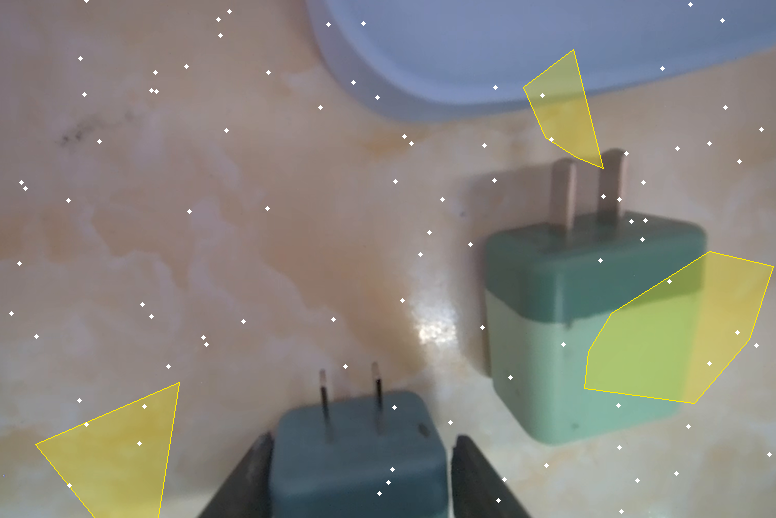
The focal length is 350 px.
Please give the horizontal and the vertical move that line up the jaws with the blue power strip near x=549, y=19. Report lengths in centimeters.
3.0 centimetres to the right / 9.5 centimetres up

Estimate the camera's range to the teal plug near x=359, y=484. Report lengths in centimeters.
7.5 centimetres

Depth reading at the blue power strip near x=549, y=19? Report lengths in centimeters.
5.4 centimetres

